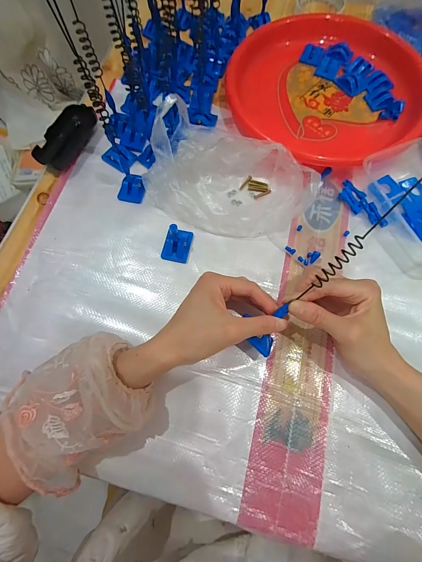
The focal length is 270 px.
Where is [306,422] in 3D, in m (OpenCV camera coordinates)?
(0.101, 0.151, 0.289)

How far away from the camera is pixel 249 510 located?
26.6 cm

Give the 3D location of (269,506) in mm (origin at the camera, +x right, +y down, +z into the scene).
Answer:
(57, 221, 267)

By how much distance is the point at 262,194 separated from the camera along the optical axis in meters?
0.384

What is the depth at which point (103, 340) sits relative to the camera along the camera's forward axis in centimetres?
27.0

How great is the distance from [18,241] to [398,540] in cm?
54.0

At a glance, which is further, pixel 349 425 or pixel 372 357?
pixel 349 425

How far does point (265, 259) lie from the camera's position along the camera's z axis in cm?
35.5

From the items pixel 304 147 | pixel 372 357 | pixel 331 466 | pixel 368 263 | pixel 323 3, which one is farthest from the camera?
pixel 323 3

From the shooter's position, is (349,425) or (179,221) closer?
(349,425)

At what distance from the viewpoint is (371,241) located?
0.358 metres

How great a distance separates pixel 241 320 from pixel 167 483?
0.604ft

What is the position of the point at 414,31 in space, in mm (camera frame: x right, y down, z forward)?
(335, -411, 448)

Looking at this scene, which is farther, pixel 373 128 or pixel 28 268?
pixel 373 128

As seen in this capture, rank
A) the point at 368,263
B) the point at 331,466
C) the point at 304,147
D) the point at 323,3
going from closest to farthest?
the point at 331,466
the point at 368,263
the point at 304,147
the point at 323,3

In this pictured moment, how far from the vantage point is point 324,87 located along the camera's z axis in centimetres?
44.3

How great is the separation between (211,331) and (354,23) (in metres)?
0.502

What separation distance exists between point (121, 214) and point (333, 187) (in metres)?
0.302

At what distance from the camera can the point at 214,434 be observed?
28.7 cm

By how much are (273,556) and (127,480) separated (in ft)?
0.592

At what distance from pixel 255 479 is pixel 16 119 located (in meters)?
1.156

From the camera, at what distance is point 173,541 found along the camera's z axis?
0.346 metres

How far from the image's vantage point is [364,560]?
0.252 metres
